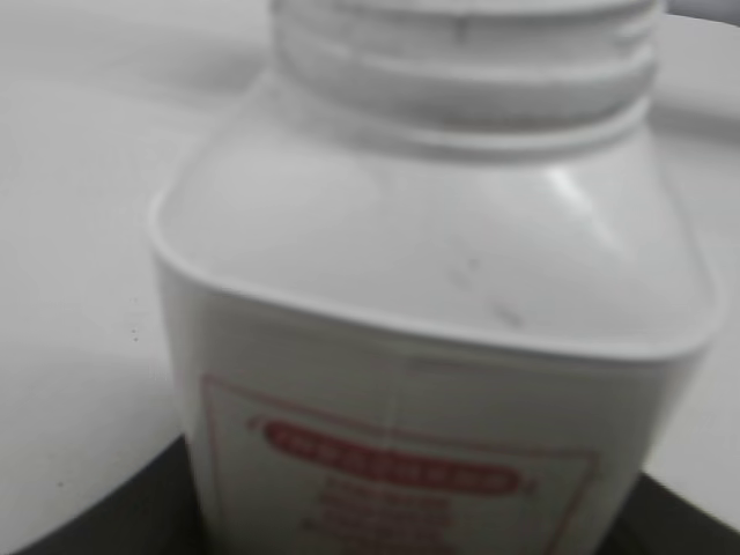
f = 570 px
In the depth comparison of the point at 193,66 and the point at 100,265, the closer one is the point at 100,265.
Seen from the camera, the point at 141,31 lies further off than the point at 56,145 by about 80 mm.
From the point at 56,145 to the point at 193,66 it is 91 mm.
